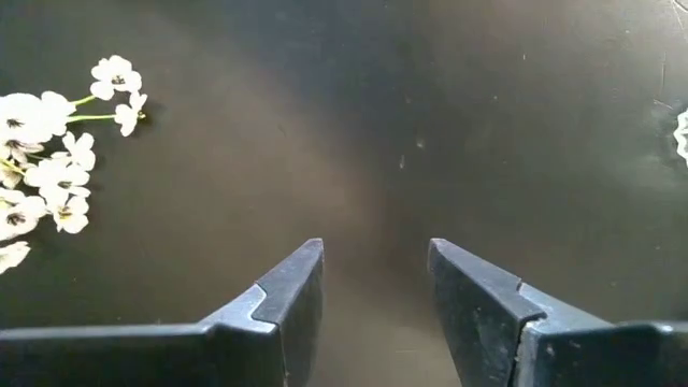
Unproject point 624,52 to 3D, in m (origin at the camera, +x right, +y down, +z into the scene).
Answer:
(0.203, -0.105, 0.257)

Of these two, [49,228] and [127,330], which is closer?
[127,330]

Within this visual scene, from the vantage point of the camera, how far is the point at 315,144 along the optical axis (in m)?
0.270

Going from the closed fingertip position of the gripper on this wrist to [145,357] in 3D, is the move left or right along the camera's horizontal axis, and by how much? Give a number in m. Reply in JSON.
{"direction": "left", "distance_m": 0.031}

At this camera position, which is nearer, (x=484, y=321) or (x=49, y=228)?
(x=484, y=321)

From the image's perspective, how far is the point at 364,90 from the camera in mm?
271

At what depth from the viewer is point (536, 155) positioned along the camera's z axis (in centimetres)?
25.5

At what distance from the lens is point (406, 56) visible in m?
0.271

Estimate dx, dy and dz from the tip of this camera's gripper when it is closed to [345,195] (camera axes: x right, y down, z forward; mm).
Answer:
(-15, -18, 155)

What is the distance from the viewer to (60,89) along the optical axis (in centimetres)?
29.1

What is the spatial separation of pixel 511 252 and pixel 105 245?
1.022 ft

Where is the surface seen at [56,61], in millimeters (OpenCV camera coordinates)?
(-252, -113, 295)

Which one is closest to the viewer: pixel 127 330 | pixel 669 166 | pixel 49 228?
pixel 127 330

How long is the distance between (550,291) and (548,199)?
6.6 cm

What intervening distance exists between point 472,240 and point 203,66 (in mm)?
252

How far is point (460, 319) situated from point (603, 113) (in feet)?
0.817

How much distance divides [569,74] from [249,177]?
0.833 feet

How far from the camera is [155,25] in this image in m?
0.292

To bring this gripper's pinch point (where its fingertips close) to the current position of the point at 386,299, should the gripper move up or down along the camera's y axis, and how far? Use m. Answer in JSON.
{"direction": "down", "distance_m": 0.058}

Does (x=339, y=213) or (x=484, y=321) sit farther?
(x=339, y=213)

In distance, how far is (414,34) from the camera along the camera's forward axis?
0.272m

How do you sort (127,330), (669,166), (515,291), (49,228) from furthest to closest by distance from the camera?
(49,228)
(669,166)
(515,291)
(127,330)

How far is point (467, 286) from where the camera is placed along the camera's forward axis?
8.0 centimetres

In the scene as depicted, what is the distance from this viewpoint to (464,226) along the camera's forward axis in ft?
0.835

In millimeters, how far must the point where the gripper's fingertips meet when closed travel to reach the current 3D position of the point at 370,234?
151

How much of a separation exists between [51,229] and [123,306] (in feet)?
0.290

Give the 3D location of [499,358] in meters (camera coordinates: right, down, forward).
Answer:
(0.029, 0.032, 0.068)
